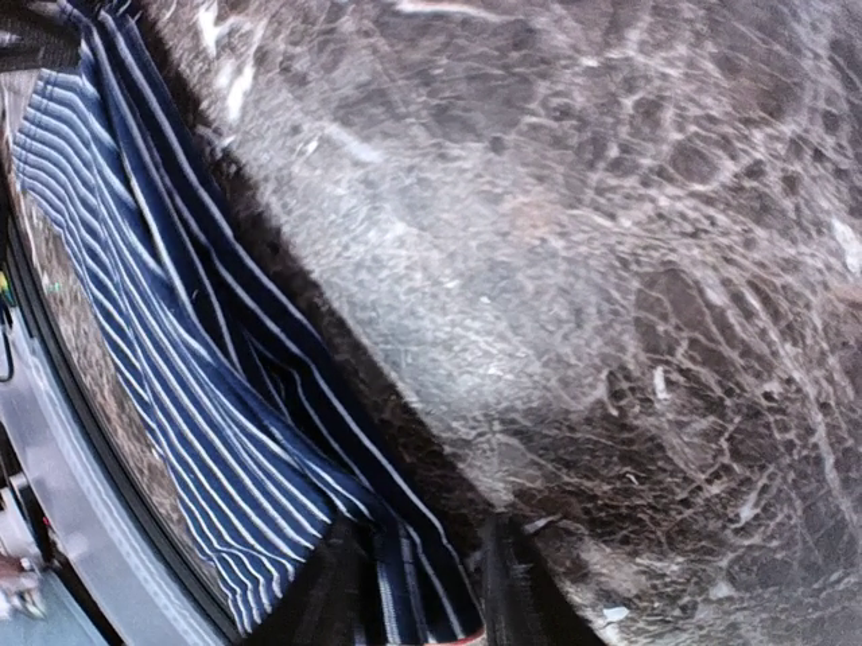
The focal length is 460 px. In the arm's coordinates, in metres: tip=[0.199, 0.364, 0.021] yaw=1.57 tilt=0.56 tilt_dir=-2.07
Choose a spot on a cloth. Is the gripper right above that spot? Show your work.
Cloth: at (271, 450)
Going straight down, the gripper lands at: (423, 553)
Offset right in the image ≈ -0.037 m
Offset up in the image ≈ 0.020 m
Image right, in the arm's axes = (cos(yaw), sin(yaw)) = (cos(1.57), sin(1.57)) = (0.001, 1.000)
Image up, in the arm's axes = (-sin(yaw), cos(yaw)) = (-1.000, 0.001)
Move = offset right × image right + offset up × image up = -0.037 × (0.001, 1.000) + 0.020 × (-1.000, 0.001) = (-0.020, -0.037) m
Goal = tip + move = (0.199, 0.364) + (-0.020, -0.037) = (0.179, 0.327) m
Length of the move = √((-0.020)² + (-0.037)²) = 0.042 m
Lined up (within 0.02 m)? 0.042 ≥ 0.02, so no
